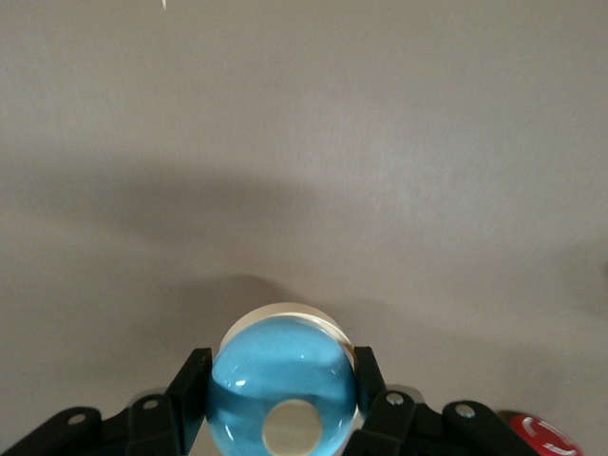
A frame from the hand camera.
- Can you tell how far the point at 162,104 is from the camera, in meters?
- 0.199 m
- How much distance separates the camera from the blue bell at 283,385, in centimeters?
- 12.4 cm
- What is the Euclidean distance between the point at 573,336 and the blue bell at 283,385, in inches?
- 7.8 in
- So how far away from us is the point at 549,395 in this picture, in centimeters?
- 22.7 cm
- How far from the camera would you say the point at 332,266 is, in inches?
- 8.4 in
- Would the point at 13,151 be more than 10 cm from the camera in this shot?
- yep
